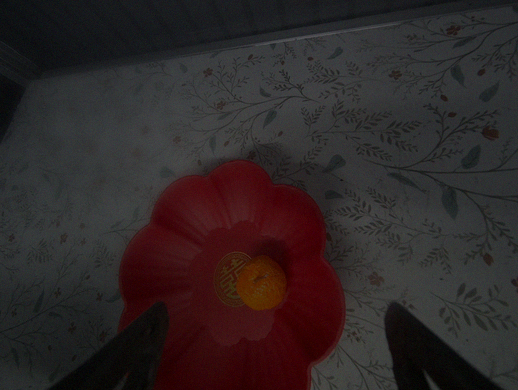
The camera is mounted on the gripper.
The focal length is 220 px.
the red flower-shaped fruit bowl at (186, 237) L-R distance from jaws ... 4.6 in to the left.
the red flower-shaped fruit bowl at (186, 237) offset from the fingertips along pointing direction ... 6.7 in.
